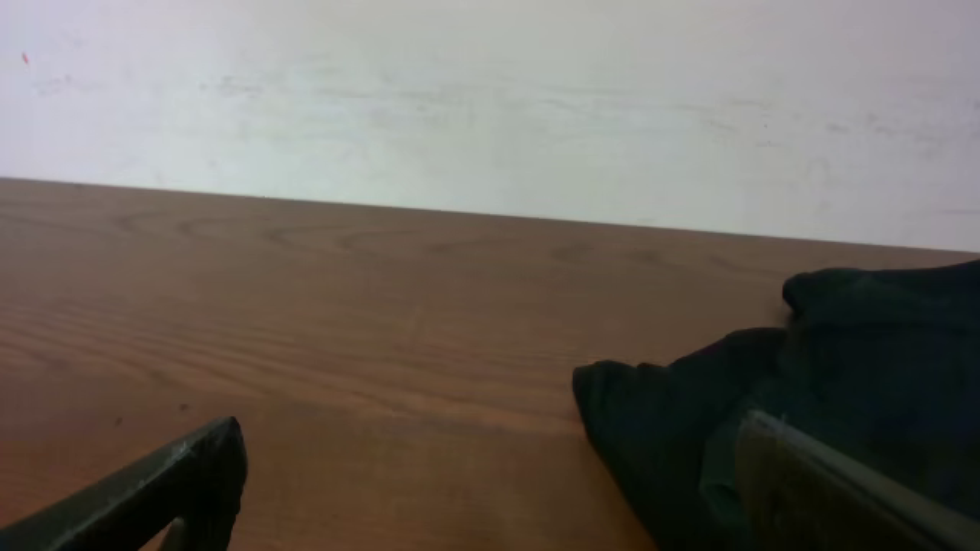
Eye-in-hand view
* **the dark fabric at (865, 374) fingertip range:** 31 centimeters
